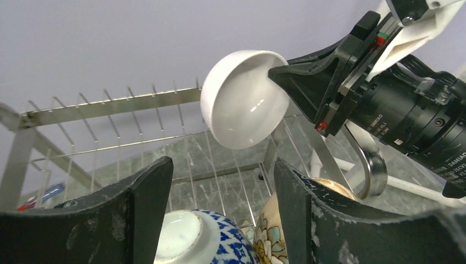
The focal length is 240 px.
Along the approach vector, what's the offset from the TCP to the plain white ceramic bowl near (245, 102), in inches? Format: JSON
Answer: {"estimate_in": 5.3}
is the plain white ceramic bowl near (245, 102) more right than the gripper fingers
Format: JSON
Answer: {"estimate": true}
